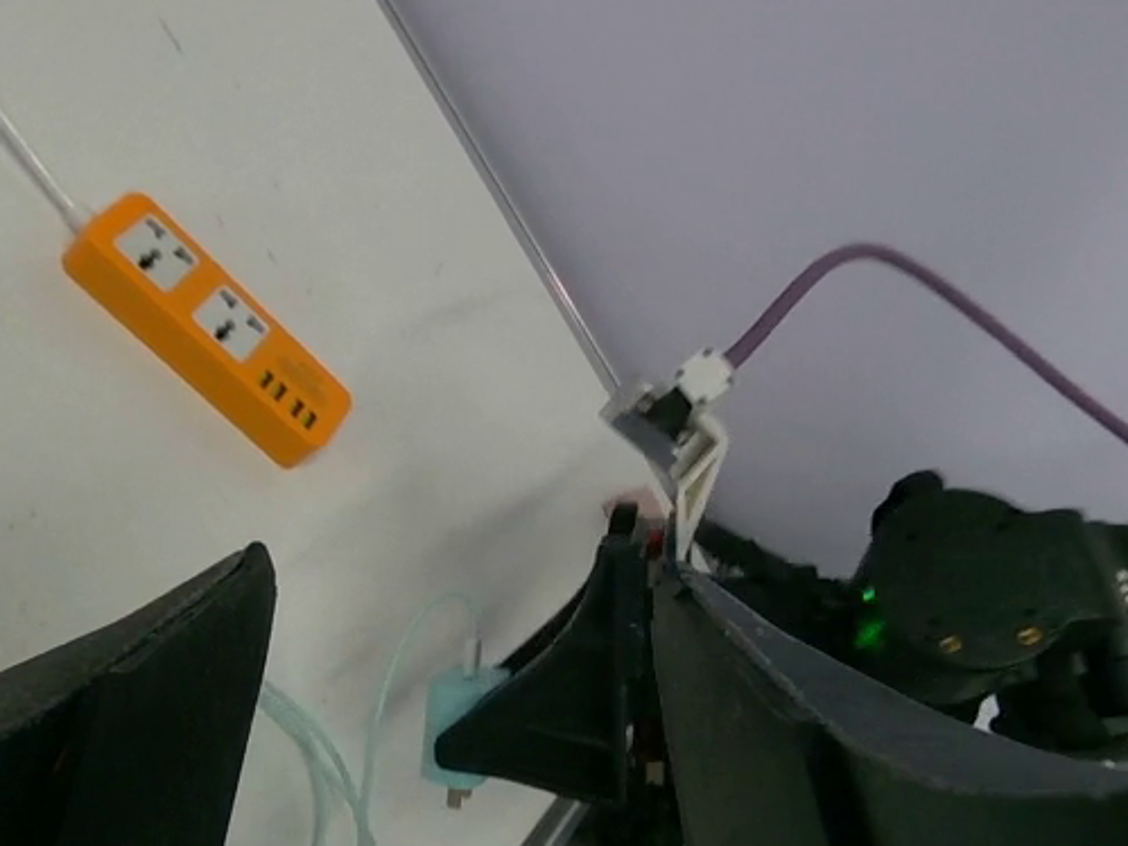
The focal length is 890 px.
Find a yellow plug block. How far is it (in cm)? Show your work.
Position in the image: (129, 259)
Edges: (91, 220), (331, 437)
Apparent size = sqrt((331 - 91)**2 + (437 - 220)**2) = 324 px
True size ~ 15.8 cm
Depth = focal length * true size / apparent size = 890 * 15.8 / 324 = 43.4 cm
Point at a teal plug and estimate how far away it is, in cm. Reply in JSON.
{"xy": [457, 688], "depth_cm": 37.0}
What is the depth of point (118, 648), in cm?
9.9
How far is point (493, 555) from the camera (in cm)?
58.2
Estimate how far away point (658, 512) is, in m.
0.686
